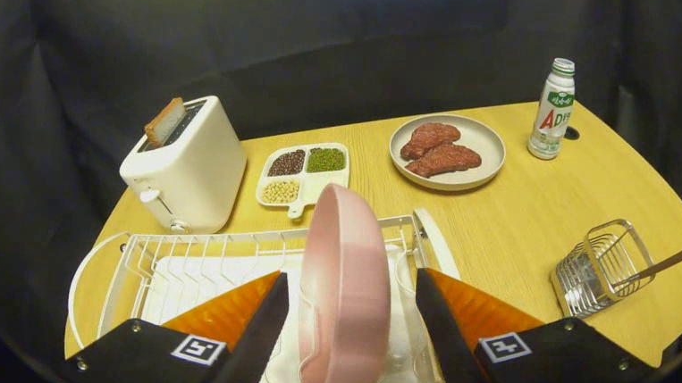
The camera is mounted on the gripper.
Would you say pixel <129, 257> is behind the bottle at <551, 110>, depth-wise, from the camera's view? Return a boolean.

False

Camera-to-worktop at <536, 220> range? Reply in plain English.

Somewhere near 34.2 centimeters.

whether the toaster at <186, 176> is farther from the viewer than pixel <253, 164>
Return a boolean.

False

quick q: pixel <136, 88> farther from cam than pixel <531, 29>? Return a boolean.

True

